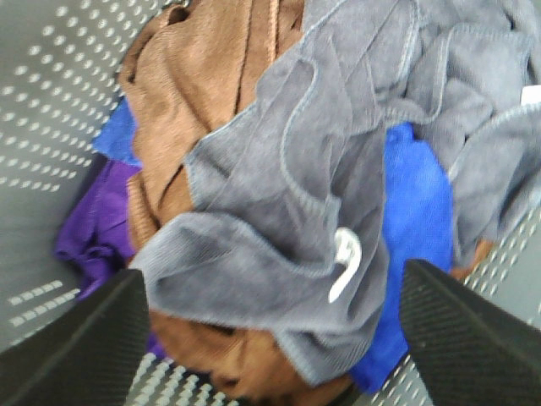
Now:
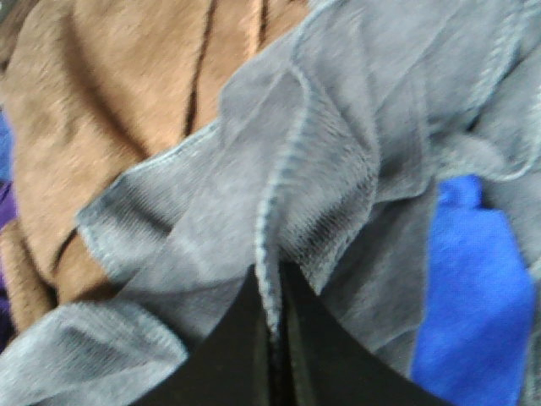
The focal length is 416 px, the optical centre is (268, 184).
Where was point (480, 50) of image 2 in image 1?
[398, 47]
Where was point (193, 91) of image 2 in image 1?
[239, 86]
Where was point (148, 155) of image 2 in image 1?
[212, 129]
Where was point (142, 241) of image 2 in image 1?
[214, 180]
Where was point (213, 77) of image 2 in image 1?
[250, 76]
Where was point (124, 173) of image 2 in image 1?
[201, 139]
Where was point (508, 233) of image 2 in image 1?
[431, 153]
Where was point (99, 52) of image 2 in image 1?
[184, 68]
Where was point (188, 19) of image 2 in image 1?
[234, 44]
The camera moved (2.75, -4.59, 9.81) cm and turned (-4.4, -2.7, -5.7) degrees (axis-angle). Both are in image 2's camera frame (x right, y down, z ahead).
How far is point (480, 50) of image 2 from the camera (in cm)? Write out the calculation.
Same point in image 1: (398, 47)
Lens distortion: small
Corrected for the turn = (398, 47) rotated by (4.4, 2.7, 5.7) degrees = (439, 23)
Shift in x = 439 - 480 = -41 px
Pixels from centre = 439 - 268 = 171 px
Depth = (focal length * move right - pixels from centre * move ahead) / shift = (416 * 2.75 - 171 * 9.81) / (-41) = (1144 - 1677.51) / (-41) = -533.51 / (-41) = 13.0 cm
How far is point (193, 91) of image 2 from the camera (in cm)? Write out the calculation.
Same point in image 1: (239, 86)
Lens distortion: small
Corrected for the turn = (239, 86) rotated by (4.4, 2.7, 5.7) degrees = (270, 50)
Shift in x = 270 - 193 = 77 px
Pixels from centre = 270 - 268 = 2 px
Depth = (focal length * move right - pixels from centre * move ahead) / shift = (416 * 2.75 - 2 * 9.81) / 77 = (1144 - 19.62) / 77 = 1124.38 / 77 = 14.6 cm
